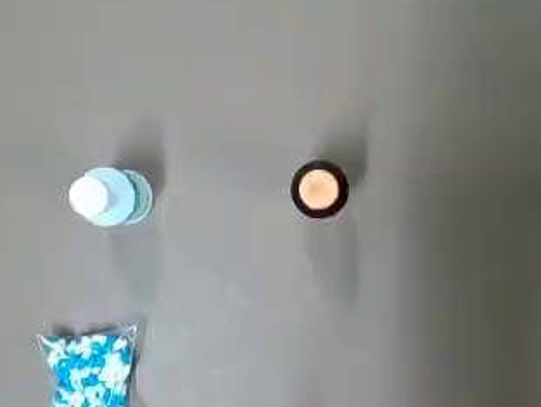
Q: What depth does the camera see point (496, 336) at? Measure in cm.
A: Approx. 57.8 centimetres.
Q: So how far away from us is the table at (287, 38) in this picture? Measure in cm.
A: Approx. 59.8 centimetres.
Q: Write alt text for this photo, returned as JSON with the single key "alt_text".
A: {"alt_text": "Overhead view of a few small items spread out on a plain grey surface"}
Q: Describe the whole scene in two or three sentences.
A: Three items sit apart from one another on a plain grey surface, seen from above. There is a pale blue bottle with a white top, a clear packet filled with blue and white pieces, and a round dark-rimmed object with a light orange centre. Soft shadows fall around them.
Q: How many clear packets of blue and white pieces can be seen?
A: There is one such packet.
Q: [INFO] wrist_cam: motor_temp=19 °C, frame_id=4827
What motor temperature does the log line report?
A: The log line reports a motor temperature of 19 °C.
